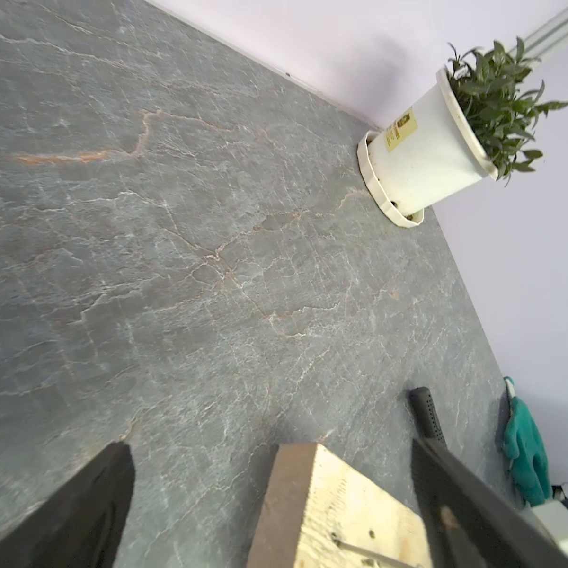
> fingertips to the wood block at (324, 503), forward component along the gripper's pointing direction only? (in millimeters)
51 millimeters.
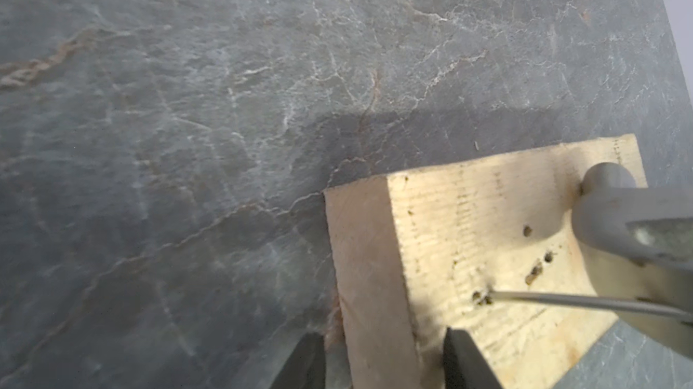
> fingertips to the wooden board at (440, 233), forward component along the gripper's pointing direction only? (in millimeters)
21 millimeters.
